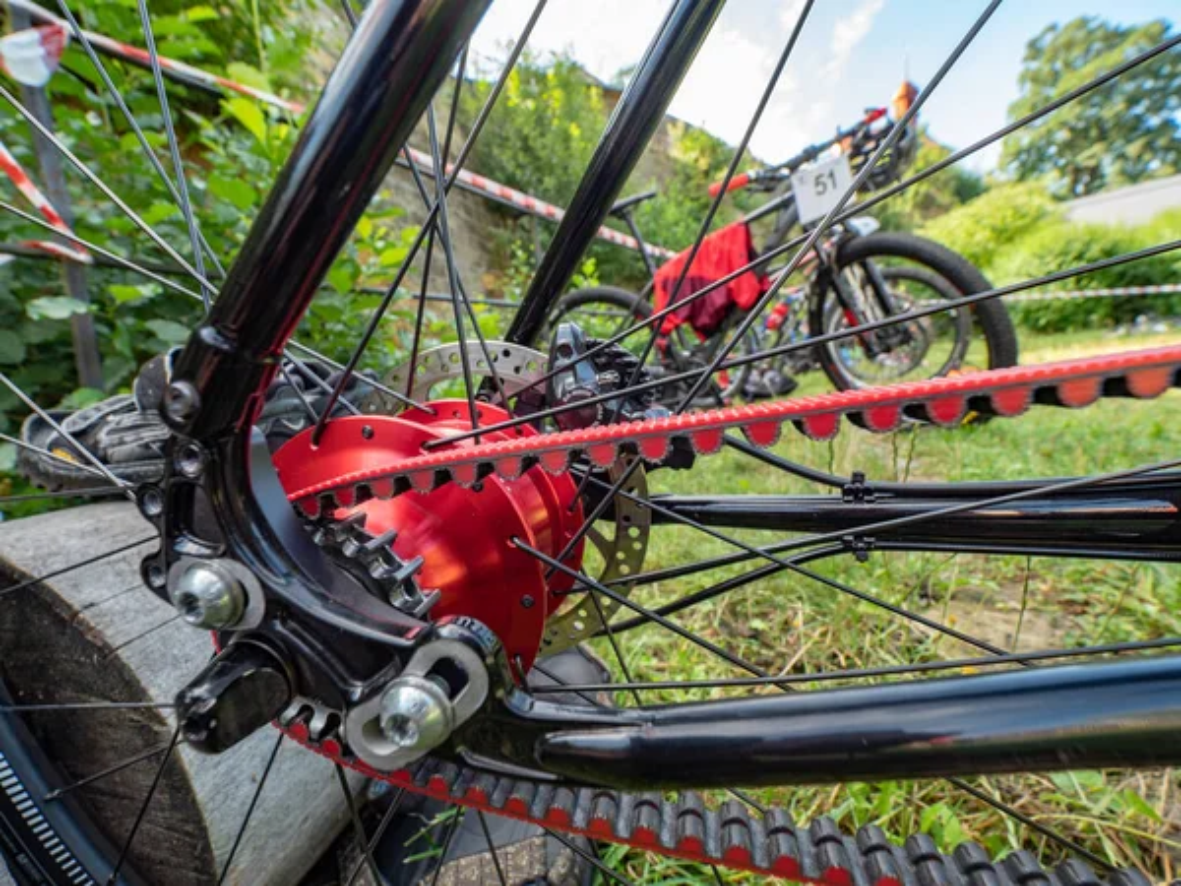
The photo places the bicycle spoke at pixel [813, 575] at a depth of 10 inches.
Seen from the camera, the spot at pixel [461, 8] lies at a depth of 8 inches.
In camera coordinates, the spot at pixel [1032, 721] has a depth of 8 inches.
